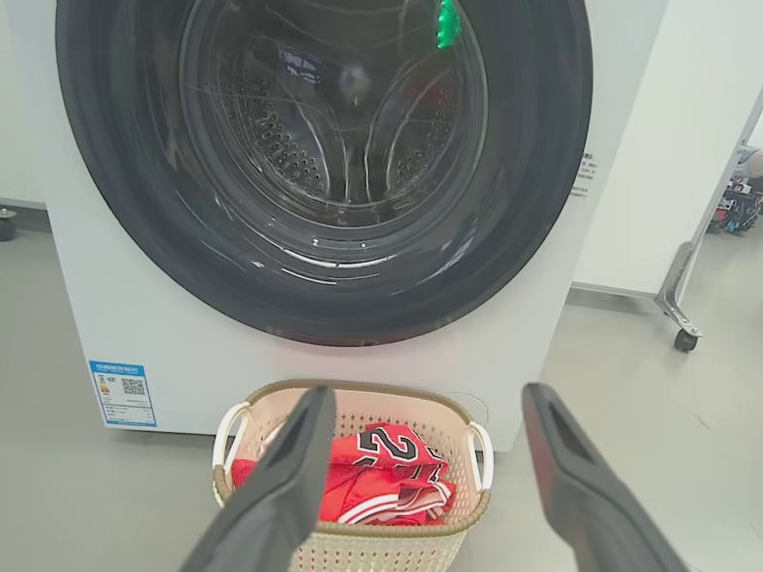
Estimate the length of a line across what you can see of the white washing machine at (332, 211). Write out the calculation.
Physical span: about 60.2 cm
Endpoints: (49, 211), (593, 211)
Span in the image = 593 - 49 = 544 px
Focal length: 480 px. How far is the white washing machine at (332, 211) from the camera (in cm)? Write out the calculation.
Distance from the camera = focal length * physical span / span in the image = 480 * 60.2 / 544 = 53.1 cm
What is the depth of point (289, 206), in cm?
55.1
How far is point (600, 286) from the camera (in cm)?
135.6
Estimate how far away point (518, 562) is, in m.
0.663
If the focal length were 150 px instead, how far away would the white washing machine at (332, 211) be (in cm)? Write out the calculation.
Distance from the camera = focal length * physical span / span in the image = 150 * 60.2 / 544 = 16.6 cm
